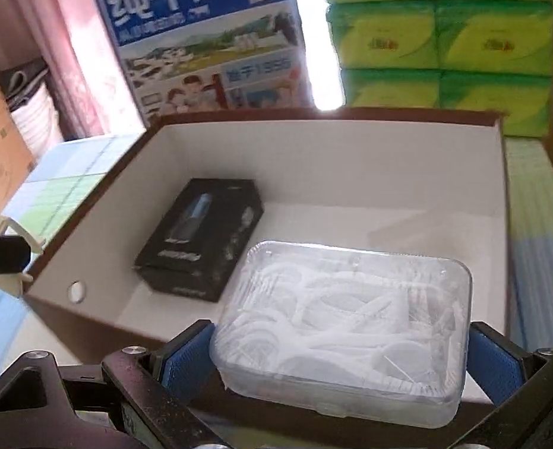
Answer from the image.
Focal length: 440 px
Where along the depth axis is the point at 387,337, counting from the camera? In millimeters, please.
Roughly 118 mm from the viewpoint.

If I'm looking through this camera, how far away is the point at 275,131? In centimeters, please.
That's 41.2 cm.

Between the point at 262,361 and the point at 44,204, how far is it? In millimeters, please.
Just about 616 mm.

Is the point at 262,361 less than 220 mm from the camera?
yes

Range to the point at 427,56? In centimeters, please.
The camera is 44.9 cm from the point at 427,56.

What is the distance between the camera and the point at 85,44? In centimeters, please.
Around 145.6 cm.

